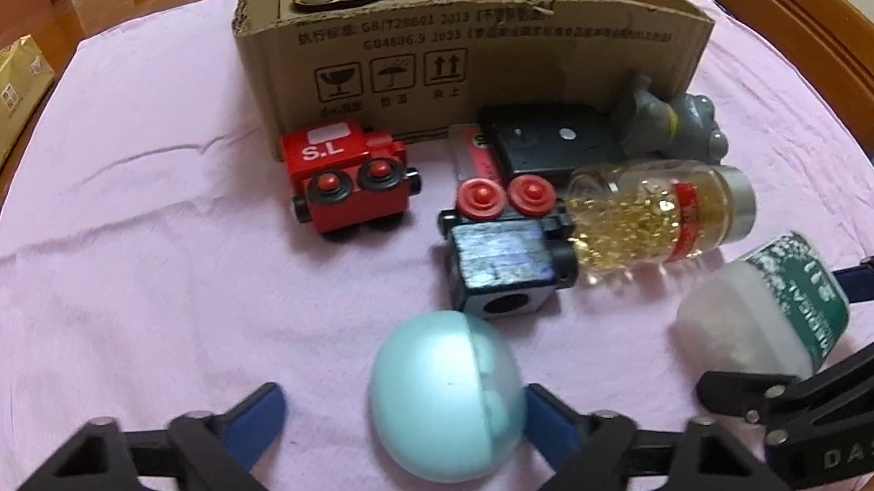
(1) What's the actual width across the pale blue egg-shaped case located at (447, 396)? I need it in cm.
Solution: 5.1
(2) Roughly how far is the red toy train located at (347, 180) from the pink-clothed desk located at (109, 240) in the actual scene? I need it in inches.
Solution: 5.1
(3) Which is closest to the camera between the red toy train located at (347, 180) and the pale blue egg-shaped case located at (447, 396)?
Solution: pale blue egg-shaped case
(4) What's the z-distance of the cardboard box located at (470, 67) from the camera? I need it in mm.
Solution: 185
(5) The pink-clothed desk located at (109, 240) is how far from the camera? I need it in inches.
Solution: 7.4
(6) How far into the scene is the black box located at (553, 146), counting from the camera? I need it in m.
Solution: 0.192
